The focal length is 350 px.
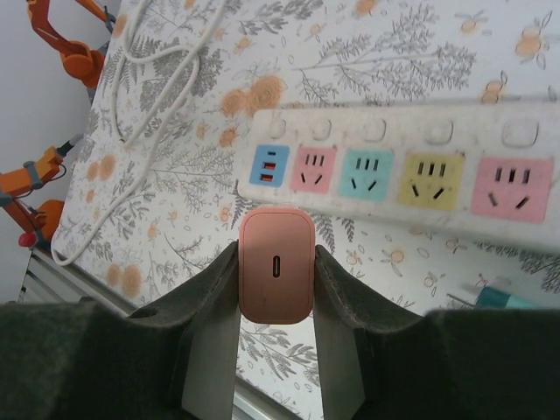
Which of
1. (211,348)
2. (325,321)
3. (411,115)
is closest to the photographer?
(211,348)

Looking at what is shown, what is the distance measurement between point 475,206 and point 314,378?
16.9 cm

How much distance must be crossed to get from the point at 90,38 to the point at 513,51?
649 mm

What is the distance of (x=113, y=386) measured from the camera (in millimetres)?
43

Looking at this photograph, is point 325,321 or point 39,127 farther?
point 39,127

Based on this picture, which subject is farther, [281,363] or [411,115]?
[281,363]

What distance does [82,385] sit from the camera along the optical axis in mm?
36

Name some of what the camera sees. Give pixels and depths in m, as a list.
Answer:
- strip (394,167): 0.222 m
- pink plug (277,267): 0.123 m

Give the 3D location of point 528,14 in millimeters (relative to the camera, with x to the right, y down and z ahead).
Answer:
(159, -125, 220)

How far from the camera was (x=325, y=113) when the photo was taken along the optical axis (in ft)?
0.848

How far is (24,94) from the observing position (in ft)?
1.782

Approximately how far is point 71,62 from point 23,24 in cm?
7.7

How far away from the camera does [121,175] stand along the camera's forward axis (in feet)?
1.534

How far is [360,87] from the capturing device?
0.922 feet

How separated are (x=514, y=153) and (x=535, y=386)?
0.629 feet

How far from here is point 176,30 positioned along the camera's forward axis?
1.484 ft

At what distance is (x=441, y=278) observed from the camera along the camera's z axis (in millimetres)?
222

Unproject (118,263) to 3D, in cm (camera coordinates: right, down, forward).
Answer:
(-20.8, 7.0, 43.6)
